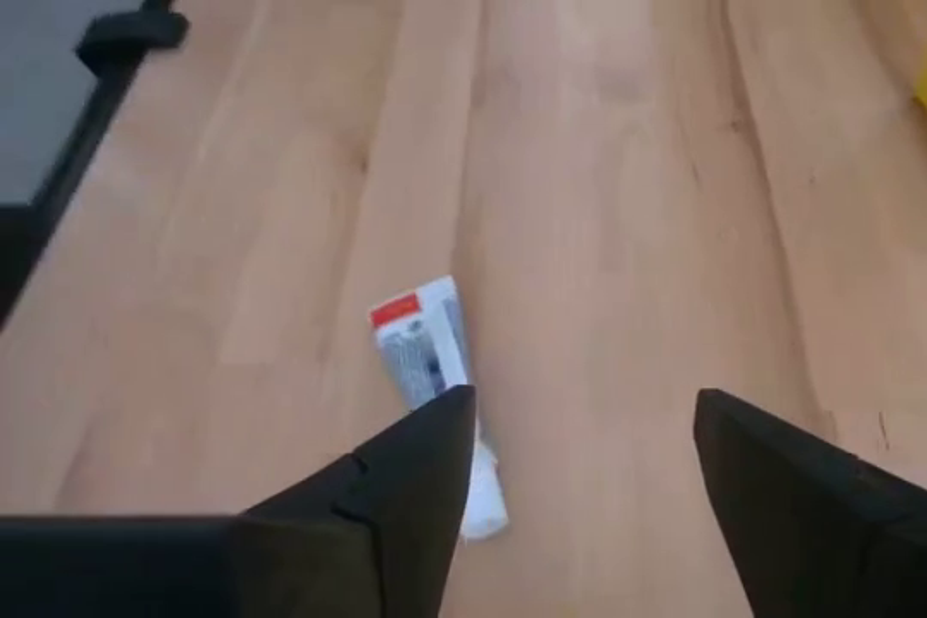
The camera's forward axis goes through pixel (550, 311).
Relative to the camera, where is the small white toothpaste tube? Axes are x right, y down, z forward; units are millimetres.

(-49, 4, 215)

